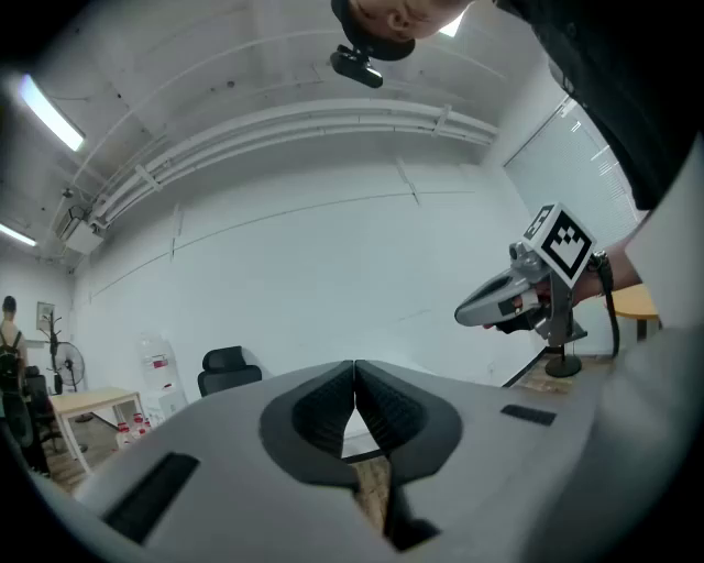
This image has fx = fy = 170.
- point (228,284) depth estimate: 0.41 metres.
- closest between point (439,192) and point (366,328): Point (366,328).
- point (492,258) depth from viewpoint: 0.53 metres.
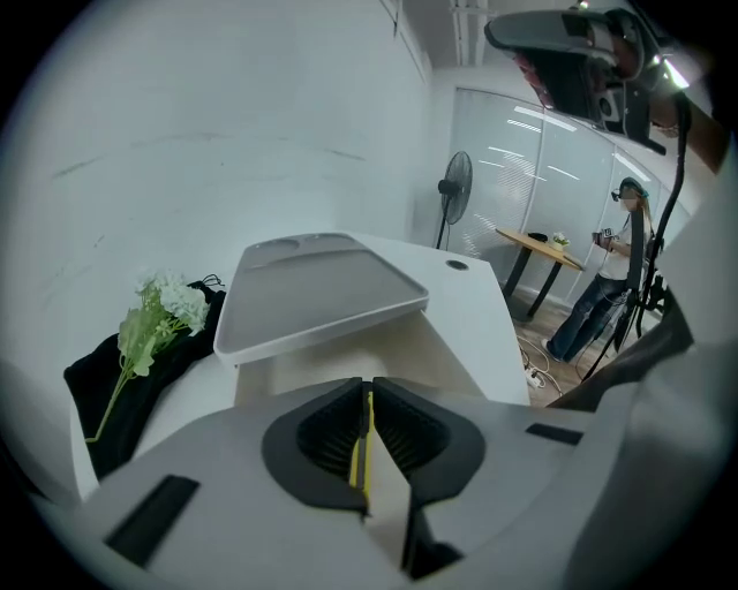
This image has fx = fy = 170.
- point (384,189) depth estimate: 1.03 metres.
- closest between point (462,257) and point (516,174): Point (462,257).
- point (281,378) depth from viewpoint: 0.17 metres.
